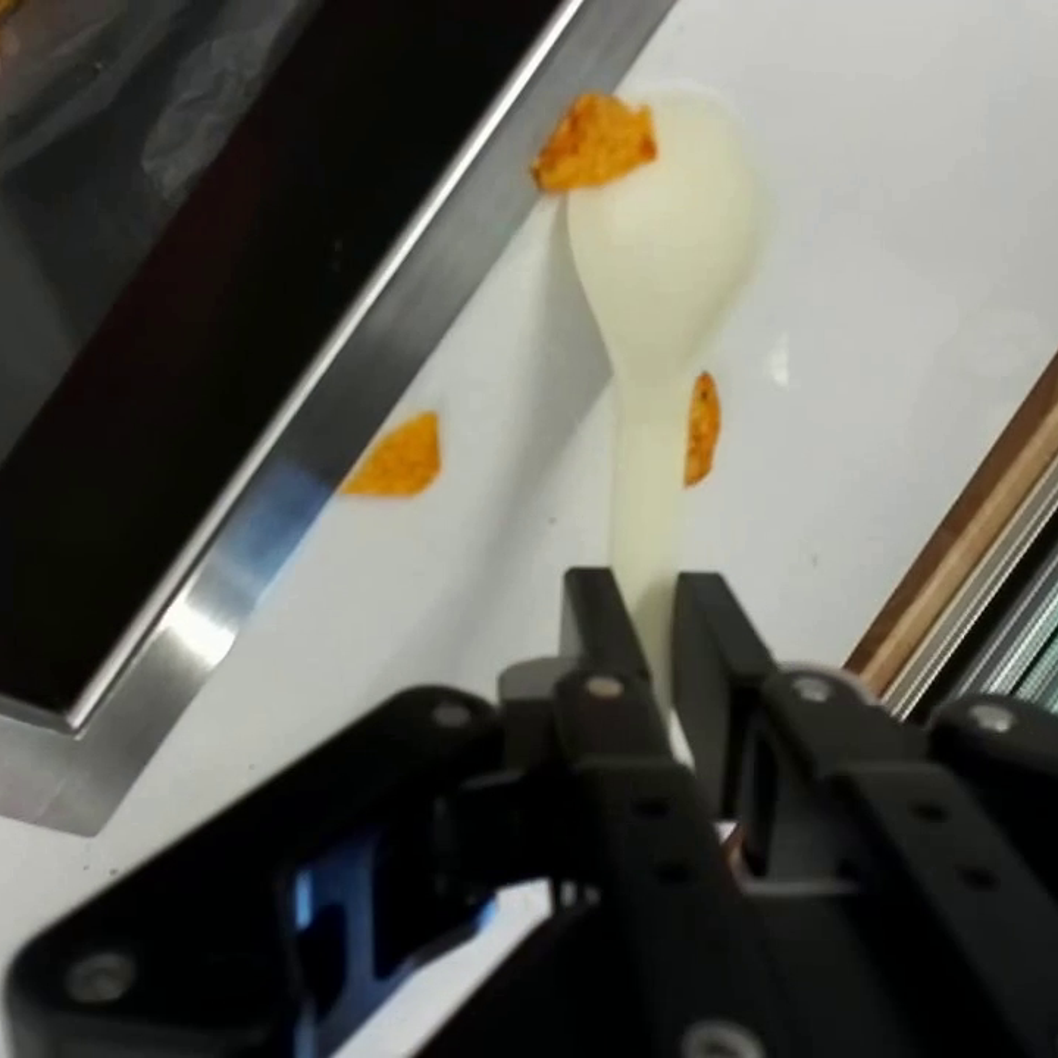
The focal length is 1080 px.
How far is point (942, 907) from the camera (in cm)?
8.4
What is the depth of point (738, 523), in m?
0.269
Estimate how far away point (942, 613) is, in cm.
45.3
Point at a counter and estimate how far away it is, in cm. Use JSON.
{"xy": [891, 191], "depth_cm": 25.2}
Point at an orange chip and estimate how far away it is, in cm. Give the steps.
Pixel: (594, 143)
Edges: (584, 96), (599, 185)
Apparent size = sqrt((599 - 584)**2 + (185 - 96)**2) = 90 px
Real size ~ 1.5 cm
Depth = focal length * real size / apparent size = 1080 * 1.5 / 90 = 18.0 cm
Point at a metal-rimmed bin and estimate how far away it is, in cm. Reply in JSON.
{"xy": [379, 354], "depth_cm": 18.4}
